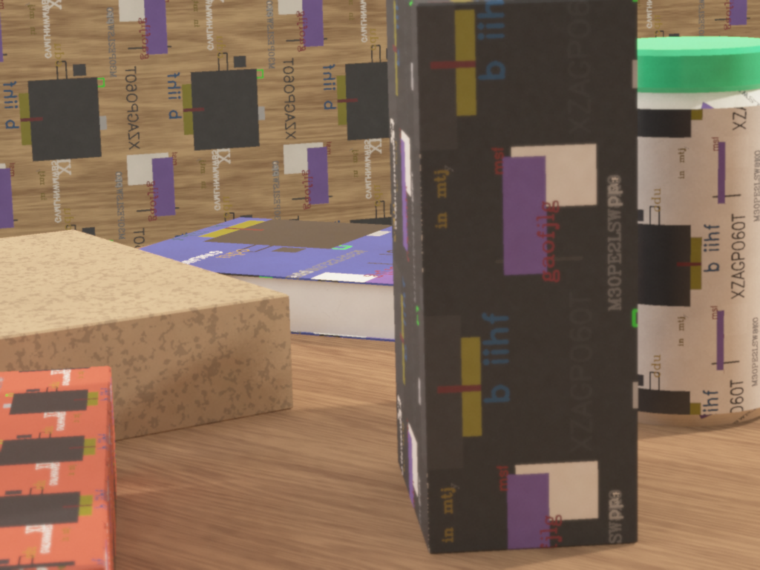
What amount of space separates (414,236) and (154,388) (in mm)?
168

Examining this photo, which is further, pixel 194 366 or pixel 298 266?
pixel 298 266

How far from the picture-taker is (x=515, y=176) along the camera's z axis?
53.8cm

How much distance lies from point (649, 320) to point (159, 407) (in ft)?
0.584

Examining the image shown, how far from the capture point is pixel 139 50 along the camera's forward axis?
3.891 metres

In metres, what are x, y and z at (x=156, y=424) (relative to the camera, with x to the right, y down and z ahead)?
(-0.081, 0.051, 0.694)

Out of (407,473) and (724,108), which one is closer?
(407,473)

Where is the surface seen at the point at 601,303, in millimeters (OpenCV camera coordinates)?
(63, 5, 547)

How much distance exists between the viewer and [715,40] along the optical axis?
0.697 m

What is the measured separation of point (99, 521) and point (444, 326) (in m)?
0.121

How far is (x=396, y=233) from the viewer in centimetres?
61.7

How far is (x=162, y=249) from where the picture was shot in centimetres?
92.7

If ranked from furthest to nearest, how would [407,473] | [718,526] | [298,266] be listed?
[298,266], [407,473], [718,526]

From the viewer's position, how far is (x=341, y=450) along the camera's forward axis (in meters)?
0.668

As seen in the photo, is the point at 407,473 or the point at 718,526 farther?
the point at 407,473

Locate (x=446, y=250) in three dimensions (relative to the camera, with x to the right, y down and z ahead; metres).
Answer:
(0.019, -0.010, 0.540)

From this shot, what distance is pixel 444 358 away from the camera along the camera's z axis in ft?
1.792

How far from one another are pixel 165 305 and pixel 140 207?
3.277 m

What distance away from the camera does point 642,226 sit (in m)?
0.671

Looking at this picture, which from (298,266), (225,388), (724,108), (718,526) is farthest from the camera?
(298,266)

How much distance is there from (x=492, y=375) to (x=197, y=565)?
0.101m

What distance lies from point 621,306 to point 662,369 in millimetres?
136

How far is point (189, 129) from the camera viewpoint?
3953 millimetres
